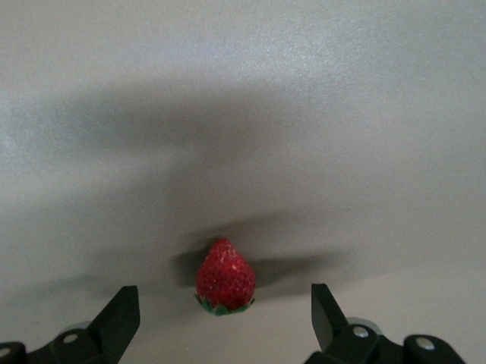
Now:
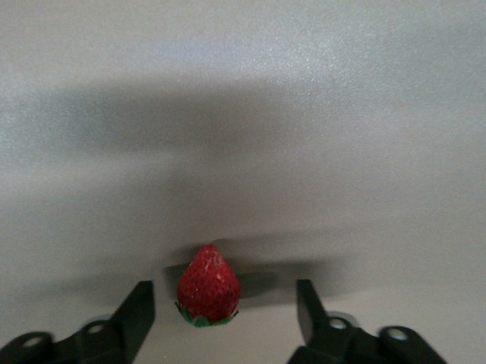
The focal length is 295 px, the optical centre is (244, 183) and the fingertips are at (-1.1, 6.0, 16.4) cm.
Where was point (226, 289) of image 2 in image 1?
[242, 279]
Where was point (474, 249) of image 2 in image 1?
[474, 225]
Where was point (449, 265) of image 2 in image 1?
[452, 243]
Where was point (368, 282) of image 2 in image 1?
[376, 264]
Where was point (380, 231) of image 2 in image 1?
[383, 215]
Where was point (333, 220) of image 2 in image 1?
[338, 207]
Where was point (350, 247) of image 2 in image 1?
[356, 232]
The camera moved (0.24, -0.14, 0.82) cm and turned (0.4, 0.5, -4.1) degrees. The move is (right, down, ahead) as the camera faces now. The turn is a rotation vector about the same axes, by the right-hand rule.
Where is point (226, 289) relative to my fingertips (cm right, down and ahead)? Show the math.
Same point in image 1: (242, 279)
Lens distortion: small
Without the rotation = (242, 279) rotated by (-0.4, -0.5, 4.1) degrees = (232, 281)
Parallax in y = 281 − 289 = -8 px, too small to triangulate
Depth ≈ 13.8 cm
Right of the camera = (x − centre x) × depth ÷ focal length = (226 − 244) × 13.8 ÷ 295 = -0.8 cm
Down from the camera = (y − centre y) × depth ÷ focal length = (289 − 183) × 13.8 ÷ 295 = 5.0 cm
Offset = (right, down, depth) − fingertips = (-0.8, 5.0, 13.8) − (-1.1, 6.0, 16.4) = (0.3, -1.0, -2.6) cm
Between the fingers? maybe
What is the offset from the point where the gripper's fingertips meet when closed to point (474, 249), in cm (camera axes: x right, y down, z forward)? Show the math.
Same point in image 1: (474, 225)
Lens distortion: small
Without the rotation = (474, 225) rotated by (-0.4, -0.5, 4.1) degrees = (467, 243)
Parallax in x = 467 − 474 = -7 px, too small to triangulate
Depth ≈ 15.6 cm
Right of the camera = (x − centre x) × depth ÷ focal length = (474 − 244) × 15.6 ÷ 295 = 12.2 cm
Down from the camera = (y − centre y) × depth ÷ focal length = (249 − 183) × 15.6 ÷ 295 = 3.5 cm
Offset = (right, down, depth) − fingertips = (12.2, 3.5, 15.6) − (-1.1, 6.0, 16.4) = (13.3, -2.5, -0.8) cm
Between the fingers? no
